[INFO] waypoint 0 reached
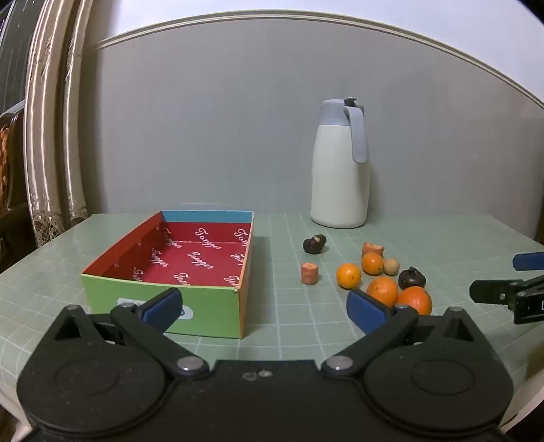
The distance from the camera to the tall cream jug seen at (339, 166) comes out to 18 inches.
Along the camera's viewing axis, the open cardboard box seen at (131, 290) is 8 inches out.
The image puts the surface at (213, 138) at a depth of 24 inches.
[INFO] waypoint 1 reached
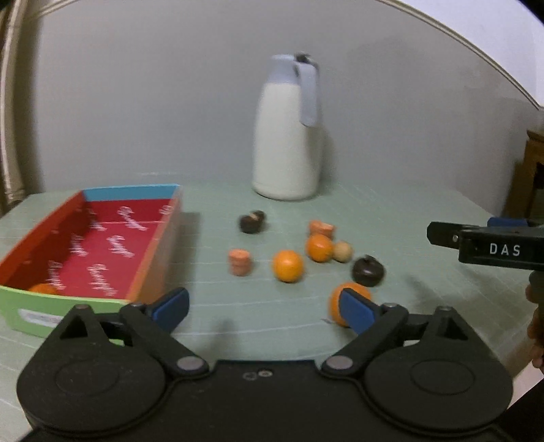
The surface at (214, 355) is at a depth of 7 inches.
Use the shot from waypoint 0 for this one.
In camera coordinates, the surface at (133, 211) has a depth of 26 inches.
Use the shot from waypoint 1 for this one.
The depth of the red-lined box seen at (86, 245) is 11 inches.
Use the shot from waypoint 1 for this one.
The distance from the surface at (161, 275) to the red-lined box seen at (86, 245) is 6 inches.
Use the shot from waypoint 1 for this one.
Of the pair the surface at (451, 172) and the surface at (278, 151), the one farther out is the surface at (451, 172).
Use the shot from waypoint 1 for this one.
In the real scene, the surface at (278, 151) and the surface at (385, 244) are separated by 9 inches, point to point.
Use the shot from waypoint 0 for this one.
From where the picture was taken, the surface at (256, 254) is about 16 inches away.
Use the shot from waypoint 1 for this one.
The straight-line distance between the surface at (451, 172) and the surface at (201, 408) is 36 inches.
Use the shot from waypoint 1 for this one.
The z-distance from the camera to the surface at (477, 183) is 28 inches.
